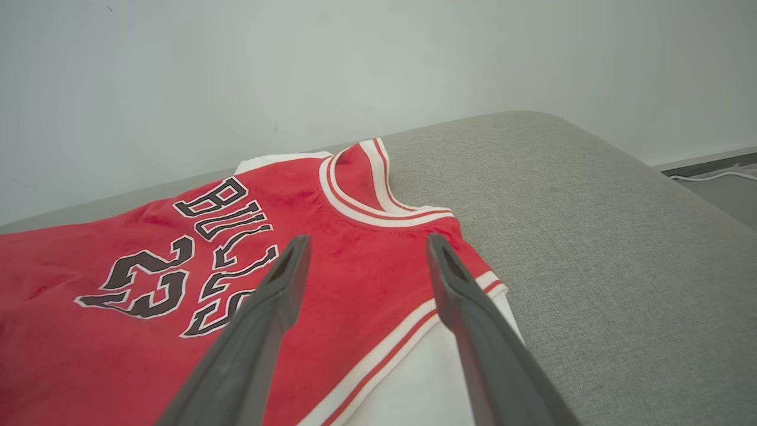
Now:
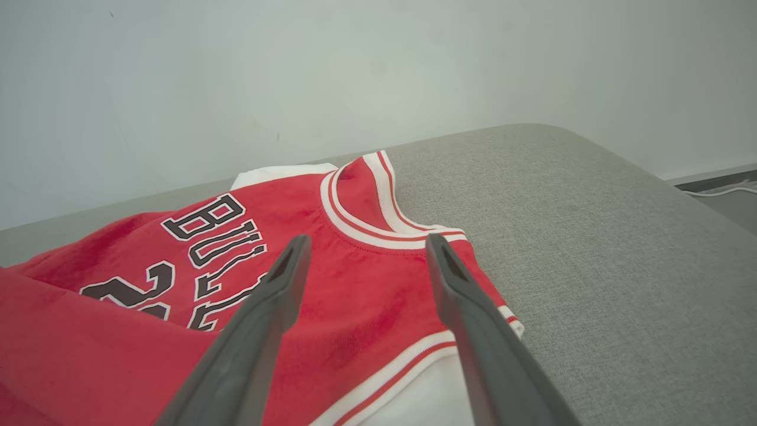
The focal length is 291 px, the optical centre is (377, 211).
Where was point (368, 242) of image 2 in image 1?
[365, 221]
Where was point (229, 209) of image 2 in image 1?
[234, 191]
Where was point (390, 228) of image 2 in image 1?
[384, 209]
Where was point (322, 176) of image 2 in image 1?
[320, 160]
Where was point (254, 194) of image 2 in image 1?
[256, 177]
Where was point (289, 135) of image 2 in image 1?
[287, 123]
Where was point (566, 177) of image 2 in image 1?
[551, 162]
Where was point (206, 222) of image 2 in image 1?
[213, 203]
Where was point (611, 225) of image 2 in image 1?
[589, 205]
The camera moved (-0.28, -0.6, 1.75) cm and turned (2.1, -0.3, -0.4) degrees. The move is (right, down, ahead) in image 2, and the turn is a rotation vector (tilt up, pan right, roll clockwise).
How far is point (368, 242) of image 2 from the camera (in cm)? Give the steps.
Match in image 1: (365, 221)
Lens distortion: small
Corrected for the turn = (365, 221) rotated by (-2.1, 0.3, 0.4) degrees = (366, 232)
Disparity in y = 232 - 242 = -10 px
Pixels from centre = 232 - 211 = 21 px
Depth = (focal length × move down - pixels from centre × move ahead) / disparity = (291 × (-0.6) - 21 × 1.75) / (-10) = (-174.6 - 36.75) / (-10) = -211.35 / (-10) = 21.1 cm
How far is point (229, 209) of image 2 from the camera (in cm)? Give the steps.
Match in image 1: (234, 191)
Lens distortion: small
Corrected for the turn = (234, 191) rotated by (-2.1, 0.3, 0.4) degrees = (236, 201)
Disparity in y = 201 - 209 = -8 px, too small to triangulate
Depth ≈ 24.4 cm
